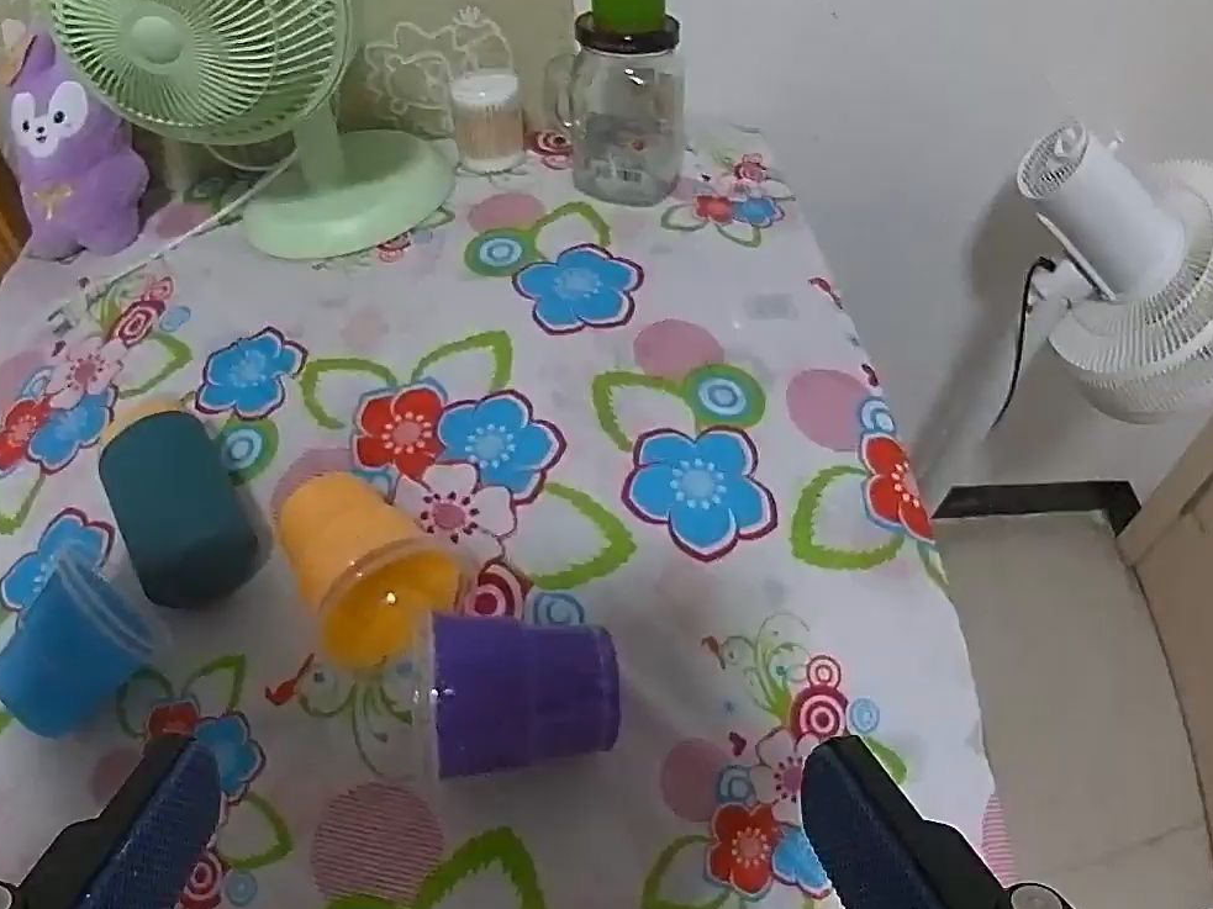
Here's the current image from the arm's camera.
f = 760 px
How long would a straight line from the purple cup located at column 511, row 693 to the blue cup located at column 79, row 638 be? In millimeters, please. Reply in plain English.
Best guess: 201 millimetres.

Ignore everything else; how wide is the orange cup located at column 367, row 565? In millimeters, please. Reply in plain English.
roughly 59 millimetres

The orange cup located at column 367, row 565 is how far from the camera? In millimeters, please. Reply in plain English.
Depth: 299 millimetres.

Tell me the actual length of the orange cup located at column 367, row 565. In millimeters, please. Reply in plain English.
90 millimetres or so.

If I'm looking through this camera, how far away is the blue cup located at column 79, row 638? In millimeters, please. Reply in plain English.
About 308 millimetres.

